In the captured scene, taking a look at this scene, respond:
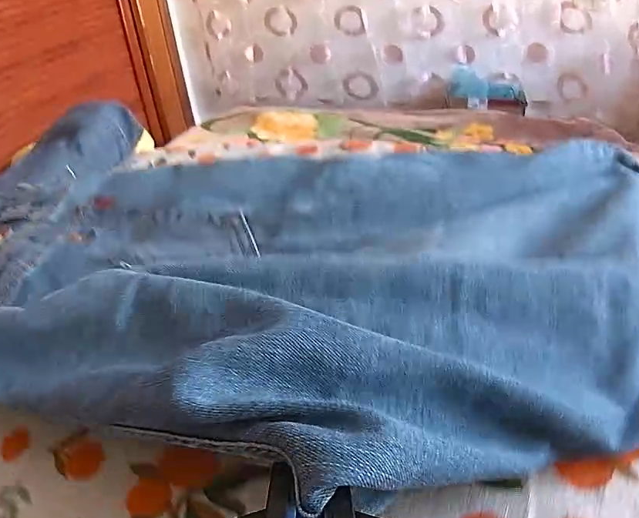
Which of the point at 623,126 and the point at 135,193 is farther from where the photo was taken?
the point at 623,126

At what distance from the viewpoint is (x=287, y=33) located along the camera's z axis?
2.000 meters

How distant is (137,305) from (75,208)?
0.195 metres

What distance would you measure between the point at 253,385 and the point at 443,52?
6.570 ft

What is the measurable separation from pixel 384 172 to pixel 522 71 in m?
1.817

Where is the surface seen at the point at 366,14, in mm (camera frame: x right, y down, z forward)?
(198, -1058, 1844)

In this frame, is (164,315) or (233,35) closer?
(164,315)

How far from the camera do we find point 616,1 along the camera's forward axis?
1404mm

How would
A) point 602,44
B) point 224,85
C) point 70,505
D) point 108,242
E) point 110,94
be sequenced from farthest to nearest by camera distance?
point 224,85 > point 602,44 > point 110,94 > point 108,242 > point 70,505

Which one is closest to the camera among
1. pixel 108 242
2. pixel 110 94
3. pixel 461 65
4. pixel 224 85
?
pixel 108 242

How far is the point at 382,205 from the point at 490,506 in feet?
0.548

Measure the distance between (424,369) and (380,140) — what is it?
3.635 feet

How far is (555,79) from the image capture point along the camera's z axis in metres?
1.697

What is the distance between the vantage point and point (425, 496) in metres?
0.147

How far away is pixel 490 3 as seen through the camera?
65.06 inches

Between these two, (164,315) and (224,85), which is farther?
(224,85)

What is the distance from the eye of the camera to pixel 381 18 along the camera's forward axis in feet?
6.015

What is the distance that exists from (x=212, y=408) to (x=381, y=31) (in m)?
2.035

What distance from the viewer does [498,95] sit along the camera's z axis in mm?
1729

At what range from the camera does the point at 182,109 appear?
2288 mm

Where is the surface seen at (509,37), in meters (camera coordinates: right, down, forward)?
(0.756, -0.944, 1.704)

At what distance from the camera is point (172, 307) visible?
0.164 meters

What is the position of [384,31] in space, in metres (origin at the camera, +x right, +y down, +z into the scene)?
(0.270, -0.980, 1.862)
